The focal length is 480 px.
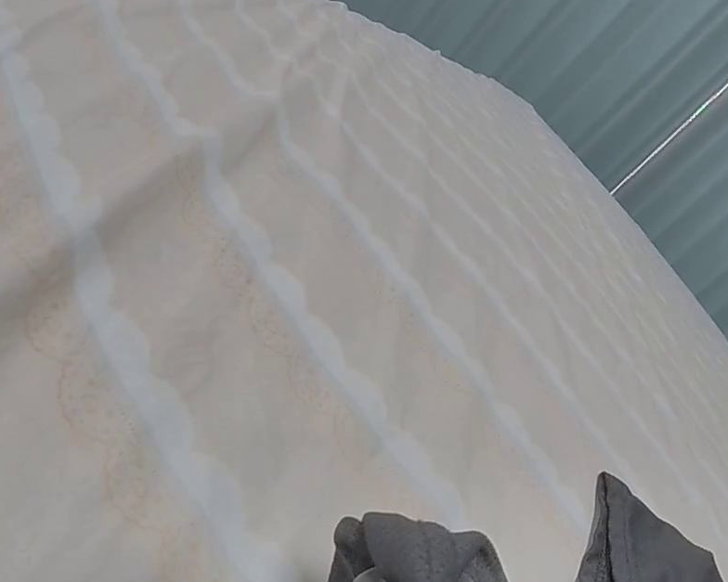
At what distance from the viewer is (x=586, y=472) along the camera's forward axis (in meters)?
0.246

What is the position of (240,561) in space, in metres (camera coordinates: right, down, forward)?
(-0.036, 0.075, 0.122)

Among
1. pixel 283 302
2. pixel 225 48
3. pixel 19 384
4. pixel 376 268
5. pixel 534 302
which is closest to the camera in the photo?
pixel 19 384

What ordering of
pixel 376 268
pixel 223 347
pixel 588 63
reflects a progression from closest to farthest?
pixel 223 347 → pixel 376 268 → pixel 588 63

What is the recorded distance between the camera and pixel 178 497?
0.125 metres

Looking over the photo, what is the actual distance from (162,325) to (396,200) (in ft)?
0.653

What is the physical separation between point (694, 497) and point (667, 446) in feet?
0.155

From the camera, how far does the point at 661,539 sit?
0.221 meters

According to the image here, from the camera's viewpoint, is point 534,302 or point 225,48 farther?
point 534,302

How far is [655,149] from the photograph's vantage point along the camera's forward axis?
1260 millimetres

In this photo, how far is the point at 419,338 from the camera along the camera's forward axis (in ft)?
0.778

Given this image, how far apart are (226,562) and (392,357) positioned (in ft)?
0.389

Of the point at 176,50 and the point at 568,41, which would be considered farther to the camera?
the point at 568,41

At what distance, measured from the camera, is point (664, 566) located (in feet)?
0.667

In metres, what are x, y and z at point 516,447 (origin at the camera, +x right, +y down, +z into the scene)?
(0.076, 0.078, 0.224)

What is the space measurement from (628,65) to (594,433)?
1410 mm

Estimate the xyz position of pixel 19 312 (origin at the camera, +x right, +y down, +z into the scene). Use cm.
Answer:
(-10.2, 0.5, 12.6)

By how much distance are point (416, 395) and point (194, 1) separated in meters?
0.343

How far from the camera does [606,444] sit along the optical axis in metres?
0.278

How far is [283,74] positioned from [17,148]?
22.2cm

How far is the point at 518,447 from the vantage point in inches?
8.86

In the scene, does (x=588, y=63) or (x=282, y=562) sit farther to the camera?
(x=588, y=63)

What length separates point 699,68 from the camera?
1.132 meters
